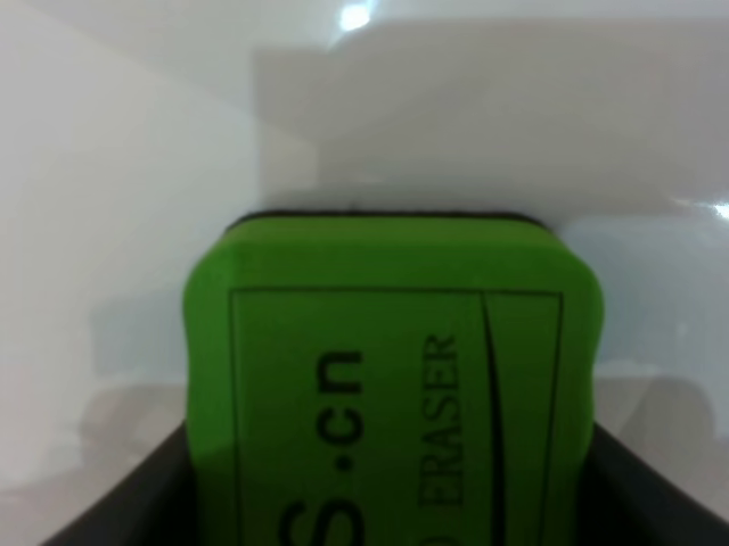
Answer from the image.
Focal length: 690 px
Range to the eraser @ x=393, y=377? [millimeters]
95
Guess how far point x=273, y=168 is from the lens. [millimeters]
112
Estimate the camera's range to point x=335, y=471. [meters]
0.097
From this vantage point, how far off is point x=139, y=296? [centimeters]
12.0
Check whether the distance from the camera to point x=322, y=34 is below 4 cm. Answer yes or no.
No.
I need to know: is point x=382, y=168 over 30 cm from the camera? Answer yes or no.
No.
